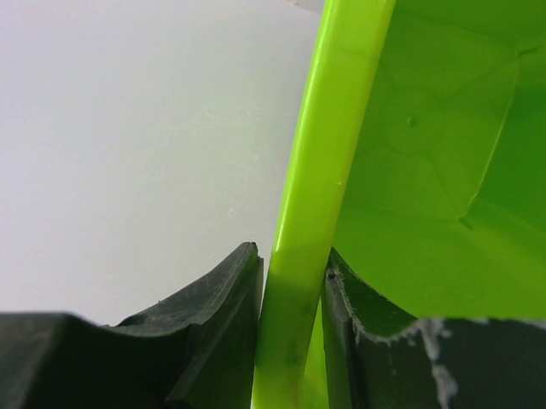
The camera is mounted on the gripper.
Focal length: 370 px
Operator: How much farther from the camera is point [418, 99] than point [365, 322]?
[A] 11.2 in
[B] 16.4 in
Robot: [A]
